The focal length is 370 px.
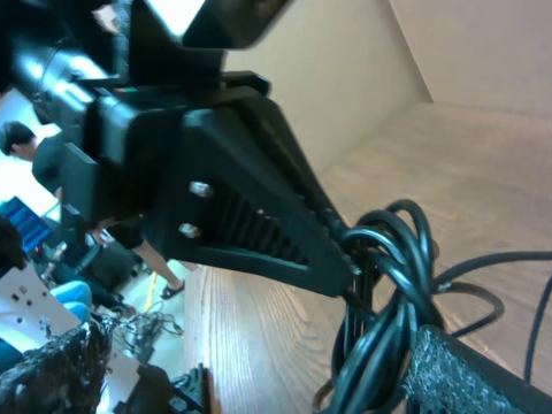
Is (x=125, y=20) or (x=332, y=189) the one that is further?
(x=332, y=189)

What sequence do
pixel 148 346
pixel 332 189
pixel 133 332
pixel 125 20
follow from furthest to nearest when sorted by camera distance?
pixel 133 332
pixel 148 346
pixel 332 189
pixel 125 20

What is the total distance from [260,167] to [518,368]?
0.388 metres

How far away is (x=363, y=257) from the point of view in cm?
13.4

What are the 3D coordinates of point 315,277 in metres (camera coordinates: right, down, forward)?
(0.014, 0.026, 0.137)

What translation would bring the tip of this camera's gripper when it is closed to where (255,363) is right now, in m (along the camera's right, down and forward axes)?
(-0.029, 0.216, 0.500)

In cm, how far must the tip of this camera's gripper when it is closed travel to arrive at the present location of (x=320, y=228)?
4.9

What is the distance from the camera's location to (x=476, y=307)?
451 mm

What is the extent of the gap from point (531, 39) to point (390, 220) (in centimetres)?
65.0

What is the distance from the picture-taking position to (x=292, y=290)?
2.278 ft

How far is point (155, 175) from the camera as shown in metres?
0.137

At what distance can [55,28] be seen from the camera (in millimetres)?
168

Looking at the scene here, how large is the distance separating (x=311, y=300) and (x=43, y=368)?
0.596m

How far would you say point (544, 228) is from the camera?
482 mm

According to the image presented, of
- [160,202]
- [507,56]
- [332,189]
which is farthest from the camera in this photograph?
[332,189]

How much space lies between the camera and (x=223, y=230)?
0.148m

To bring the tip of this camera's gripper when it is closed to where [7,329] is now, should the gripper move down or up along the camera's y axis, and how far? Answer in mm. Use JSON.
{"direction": "down", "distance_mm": 89}

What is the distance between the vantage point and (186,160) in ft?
0.432

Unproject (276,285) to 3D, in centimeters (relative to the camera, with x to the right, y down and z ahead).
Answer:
(0.1, 15.5, 73.5)

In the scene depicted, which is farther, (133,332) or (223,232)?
(133,332)

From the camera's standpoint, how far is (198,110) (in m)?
0.128

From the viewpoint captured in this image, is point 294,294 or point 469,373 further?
point 294,294

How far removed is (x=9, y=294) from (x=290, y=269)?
353 mm

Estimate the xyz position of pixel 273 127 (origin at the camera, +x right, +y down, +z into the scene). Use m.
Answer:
(-0.001, -0.032, 0.149)

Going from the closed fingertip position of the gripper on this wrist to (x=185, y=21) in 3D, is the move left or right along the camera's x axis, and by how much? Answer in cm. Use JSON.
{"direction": "left", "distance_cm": 2.5}

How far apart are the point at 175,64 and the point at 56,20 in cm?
7.4

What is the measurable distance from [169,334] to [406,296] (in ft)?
8.777
